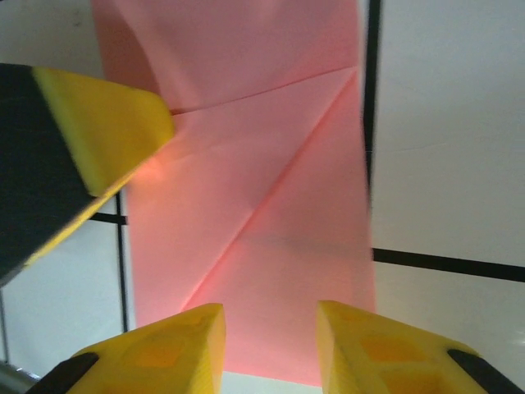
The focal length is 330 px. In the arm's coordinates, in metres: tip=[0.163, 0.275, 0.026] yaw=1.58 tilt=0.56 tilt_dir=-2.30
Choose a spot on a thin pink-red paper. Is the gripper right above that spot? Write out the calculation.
Thin pink-red paper: at (248, 217)
Where the gripper would land: (291, 297)
Offset right in the picture ≈ -0.015 m
Offset up in the picture ≈ 0.027 m
Picture right, in the arm's axes = (cos(yaw), sin(yaw)) = (cos(1.58), sin(1.58)) = (-0.009, 1.000)
Picture up, in the arm's axes = (-sin(yaw), cos(yaw)) = (-1.000, -0.009)
Move = offset right × picture right + offset up × picture up = -0.015 × (-0.009, 1.000) + 0.027 × (-1.000, -0.009) = (-0.027, -0.015) m
Goal = tip + move = (0.163, 0.275) + (-0.027, -0.015) = (0.136, 0.260) m
Length of the move = √((-0.027)² + (-0.015)²) = 0.031 m
Lined up (within 0.02 m)? 0.031 ≥ 0.02, so no
